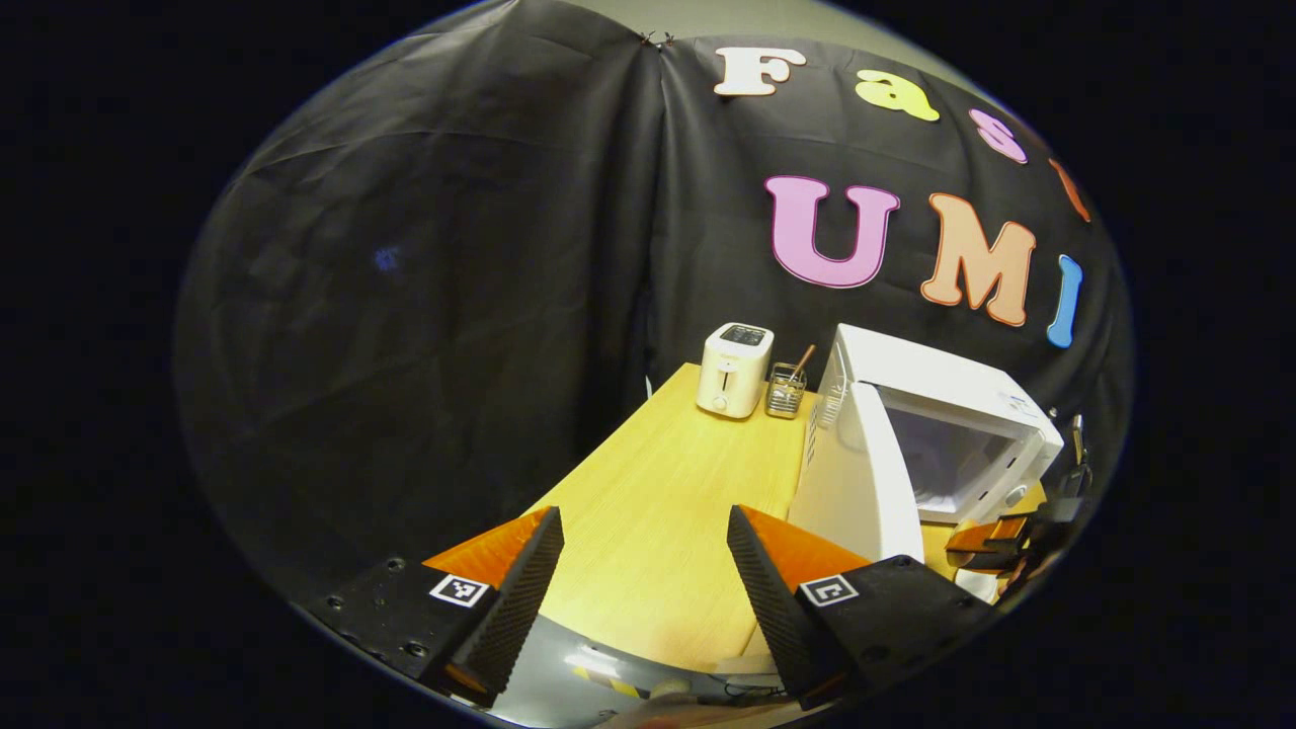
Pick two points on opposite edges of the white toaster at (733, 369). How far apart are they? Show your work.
Actual size ≈ 12.3 cm
Edge pixels: (701, 363), (763, 376)
Size in pixels = √((763 - 701)² + (376 - 363)²) = 63 px
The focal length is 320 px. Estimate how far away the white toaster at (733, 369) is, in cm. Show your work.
Distance = focal length × actual size / size in pixels = 320 × 12.3 / 63 = 62.5 cm
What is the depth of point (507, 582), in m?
0.07
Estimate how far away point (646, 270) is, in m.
0.82
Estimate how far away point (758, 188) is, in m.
0.65
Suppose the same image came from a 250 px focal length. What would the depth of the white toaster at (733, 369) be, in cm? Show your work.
Distance = focal length × actual size / size in pixels = 250 × 12.3 / 63 = 48.8 cm
